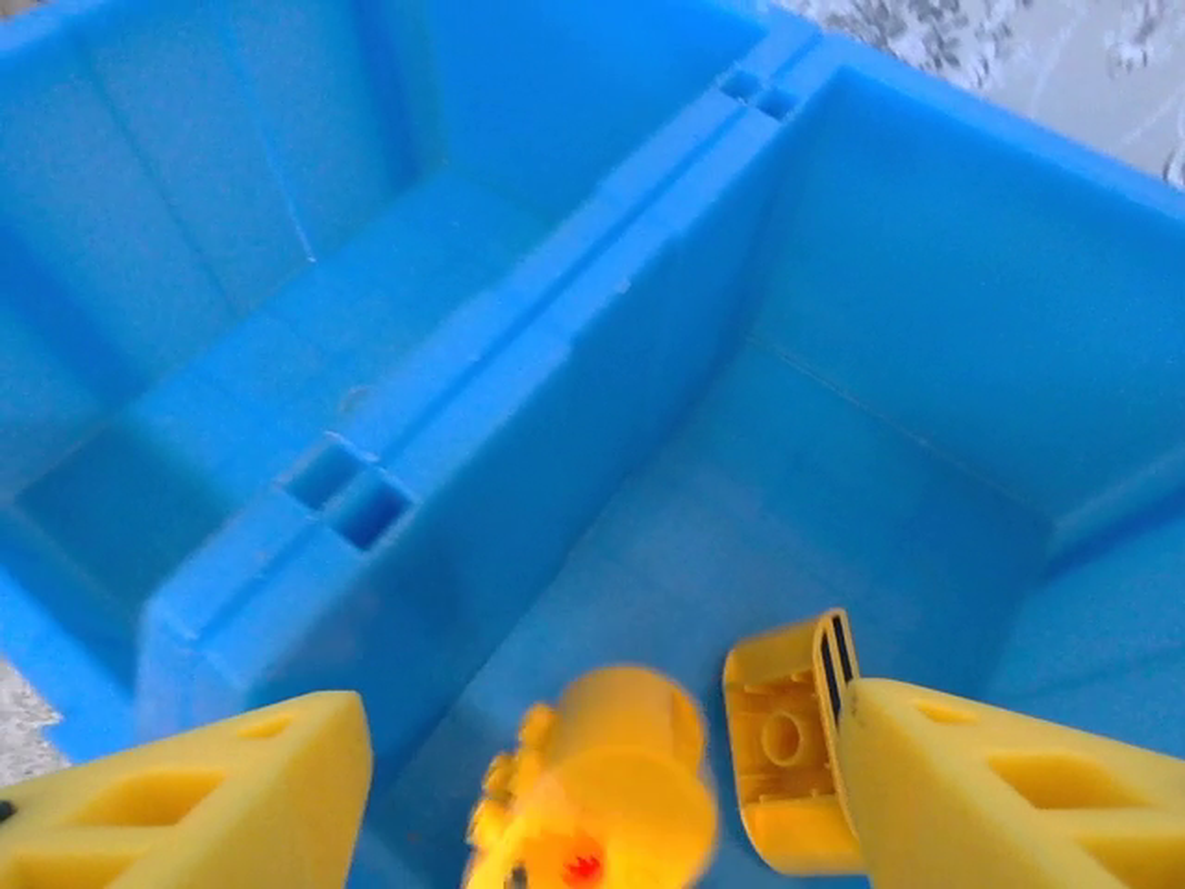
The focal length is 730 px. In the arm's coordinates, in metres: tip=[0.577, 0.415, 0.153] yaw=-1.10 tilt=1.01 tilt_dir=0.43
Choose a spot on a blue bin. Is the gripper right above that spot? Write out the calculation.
Blue bin: at (471, 352)
Where the gripper would land: (585, 783)
Offset right in the picture ~ -0.022 m
Offset up in the picture ~ 0.065 m
Picture right, in the arm's axes = (cos(yaw), sin(yaw)) = (cos(-1.10), sin(-1.10)) = (0.454, -0.891)
Picture up, in the arm's axes = (-sin(yaw), cos(yaw)) = (0.891, 0.454)
Move = offset right * picture right + offset up * picture up = -0.022 * (0.454, -0.891) + 0.065 * (0.891, 0.454) = (0.048, 0.049) m
Target = tip + move = (0.577, 0.415) + (0.048, 0.049) = (0.625, 0.464) m
Length of the move = sqrt(0.048**2 + 0.049**2) = 0.069 m
Lined up (within 0.02 m)? 0.069 >= 0.02, so no
